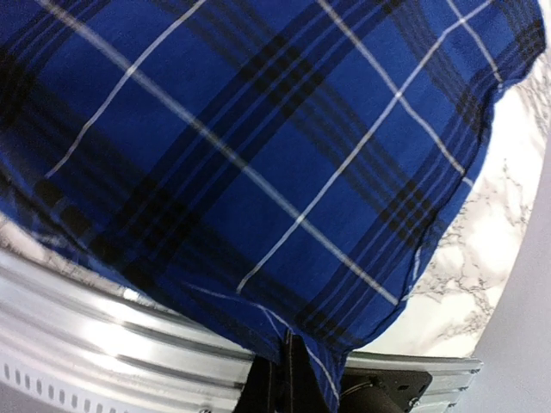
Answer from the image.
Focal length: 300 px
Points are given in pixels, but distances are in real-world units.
pixel [392, 69] to pixel [464, 155] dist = 88 mm.
lens-to-pixel [78, 60] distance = 122 mm.
pixel [121, 305] camera distance = 163 mm.
distance from camera to pixel [392, 69] = 169 mm.
